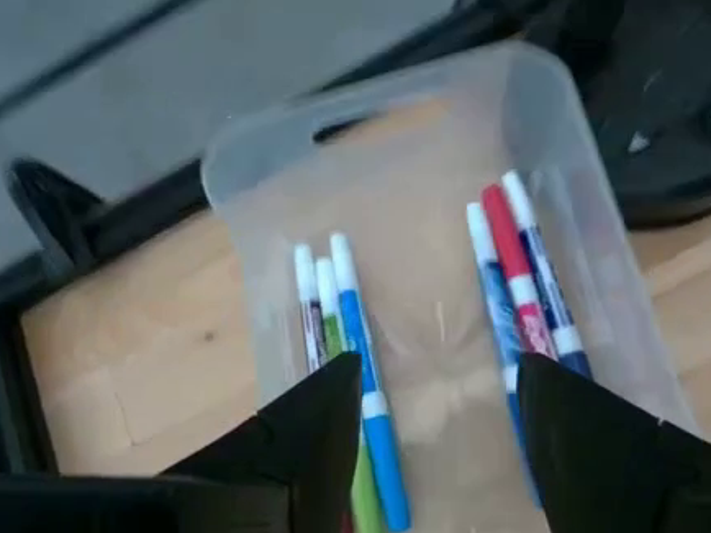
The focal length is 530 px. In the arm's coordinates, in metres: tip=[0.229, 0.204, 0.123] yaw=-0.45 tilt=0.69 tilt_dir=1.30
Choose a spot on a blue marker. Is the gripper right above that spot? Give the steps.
Blue marker: pixel (492, 276)
Where the gripper would land: (461, 428)
Gap right in the image ≈ 0.017 m
Gap up in the image ≈ 0.062 m
Image right, in the arm's axes = (cos(yaw), sin(yaw)) = (cos(-0.45), sin(-0.45)) = (0.900, -0.435)
Image up, in the arm's axes = (-sin(yaw), cos(yaw)) = (0.435, 0.900)
Move = gap right · image right + gap up · image up = 0.017 · (0.900, -0.435) + 0.062 · (0.435, 0.900) = (0.042, 0.048) m
New position = tip + move = (0.229, 0.204) + (0.042, 0.048) = (0.271, 0.252) m
Length of the move = √(0.042² + 0.048²) = 0.064 m
Lined up (within 0.02 m)? 0.064 ≥ 0.02, so no
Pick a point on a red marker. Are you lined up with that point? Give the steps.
Red marker: pixel (531, 323)
Where the gripper would land: (461, 428)
Gap right in the image ≈ 0.031 m
Gap up in the image ≈ 0.039 m
Image right, in the arm's axes = (cos(yaw), sin(yaw)) = (cos(-0.45), sin(-0.45)) = (0.900, -0.435)
Image up, in the arm's axes = (-sin(yaw), cos(yaw)) = (0.435, 0.900)
Move = gap right · image right + gap up · image up = 0.031 · (0.900, -0.435) + 0.039 · (0.435, 0.900) = (0.045, 0.022) m
New position = tip + move = (0.229, 0.204) + (0.045, 0.022) = (0.274, 0.226) m
Length of the move = √(0.045² + 0.022²) = 0.050 m
Lined up (within 0.02 m)? 0.050 ≥ 0.02, so no
